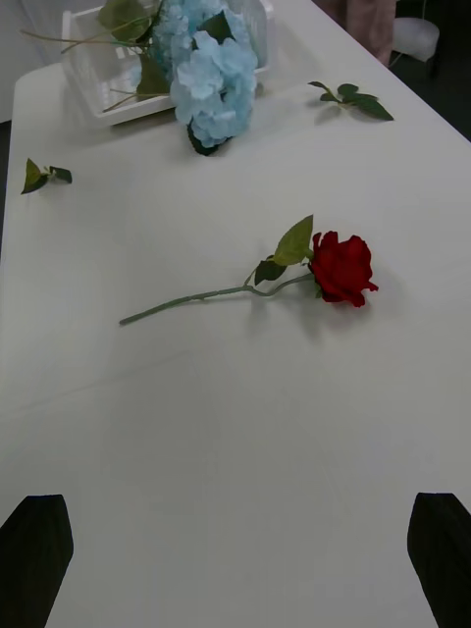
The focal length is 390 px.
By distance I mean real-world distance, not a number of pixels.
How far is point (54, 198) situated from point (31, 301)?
214 mm

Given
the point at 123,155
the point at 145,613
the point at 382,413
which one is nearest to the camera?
the point at 145,613

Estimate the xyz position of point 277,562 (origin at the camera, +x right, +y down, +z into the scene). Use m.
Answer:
(0.040, 0.212, 0.328)

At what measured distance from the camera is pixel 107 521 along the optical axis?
367 millimetres

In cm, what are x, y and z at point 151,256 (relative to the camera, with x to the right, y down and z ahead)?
(-11.0, -8.2, 54.1)

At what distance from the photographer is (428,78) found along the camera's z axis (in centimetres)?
196.6

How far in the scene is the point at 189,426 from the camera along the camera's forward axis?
0.403 meters

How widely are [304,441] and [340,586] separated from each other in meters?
0.120

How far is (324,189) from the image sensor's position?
55.8 centimetres

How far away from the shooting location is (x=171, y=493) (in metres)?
0.371

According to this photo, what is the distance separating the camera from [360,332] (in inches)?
16.94

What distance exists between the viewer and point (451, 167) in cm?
54.4

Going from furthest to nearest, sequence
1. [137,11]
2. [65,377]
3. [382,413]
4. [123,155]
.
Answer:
[137,11] → [123,155] → [65,377] → [382,413]

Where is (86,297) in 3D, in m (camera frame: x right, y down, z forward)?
(-0.194, -0.024, 0.519)

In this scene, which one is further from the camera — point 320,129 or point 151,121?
point 151,121

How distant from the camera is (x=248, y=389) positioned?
1.363 ft

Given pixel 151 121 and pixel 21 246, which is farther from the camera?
pixel 151 121

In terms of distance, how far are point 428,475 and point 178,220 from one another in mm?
446

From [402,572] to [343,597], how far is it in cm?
5.2

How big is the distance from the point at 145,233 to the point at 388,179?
359mm

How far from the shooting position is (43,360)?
1.563ft

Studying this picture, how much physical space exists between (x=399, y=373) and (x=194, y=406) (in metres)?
0.218

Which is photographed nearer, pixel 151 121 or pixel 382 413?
pixel 382 413
